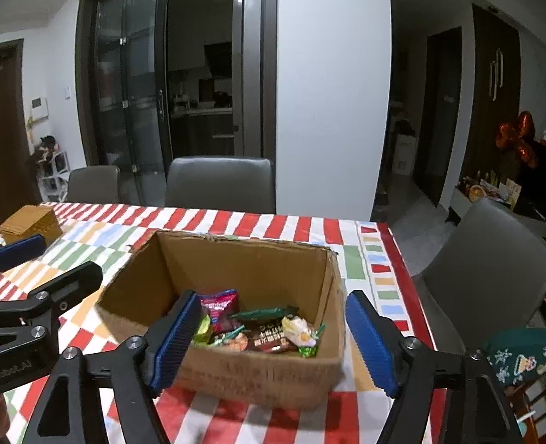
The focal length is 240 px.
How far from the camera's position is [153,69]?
123.8 cm

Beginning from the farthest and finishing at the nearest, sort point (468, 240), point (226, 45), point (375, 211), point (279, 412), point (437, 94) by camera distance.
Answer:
1. point (226, 45)
2. point (437, 94)
3. point (375, 211)
4. point (468, 240)
5. point (279, 412)

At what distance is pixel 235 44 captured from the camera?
123.1 centimetres

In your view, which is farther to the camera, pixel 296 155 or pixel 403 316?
pixel 296 155

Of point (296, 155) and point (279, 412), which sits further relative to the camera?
point (296, 155)

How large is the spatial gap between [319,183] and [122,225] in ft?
3.473

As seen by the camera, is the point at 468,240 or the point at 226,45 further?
the point at 226,45

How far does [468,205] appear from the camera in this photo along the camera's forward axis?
63.61 inches

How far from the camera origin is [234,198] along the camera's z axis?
29.38 inches

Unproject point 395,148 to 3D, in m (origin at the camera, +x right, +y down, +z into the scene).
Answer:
(1.663, -1.011, 2.928)

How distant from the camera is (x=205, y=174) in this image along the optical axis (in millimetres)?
752

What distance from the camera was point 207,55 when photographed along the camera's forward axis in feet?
9.235

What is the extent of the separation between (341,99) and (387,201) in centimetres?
106.3

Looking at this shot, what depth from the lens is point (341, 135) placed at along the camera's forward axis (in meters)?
1.209

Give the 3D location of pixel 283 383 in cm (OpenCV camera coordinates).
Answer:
(0.9, 13.7, 17.4)

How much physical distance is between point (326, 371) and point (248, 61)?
60.11 inches

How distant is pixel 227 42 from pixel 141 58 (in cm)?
202.0

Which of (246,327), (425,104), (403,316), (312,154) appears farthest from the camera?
(425,104)

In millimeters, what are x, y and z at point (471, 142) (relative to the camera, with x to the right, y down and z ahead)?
(1842, -748, 1620)

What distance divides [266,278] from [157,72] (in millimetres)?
1554

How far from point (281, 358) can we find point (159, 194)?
186.8cm

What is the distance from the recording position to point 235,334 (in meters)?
0.302

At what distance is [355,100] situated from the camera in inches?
43.10
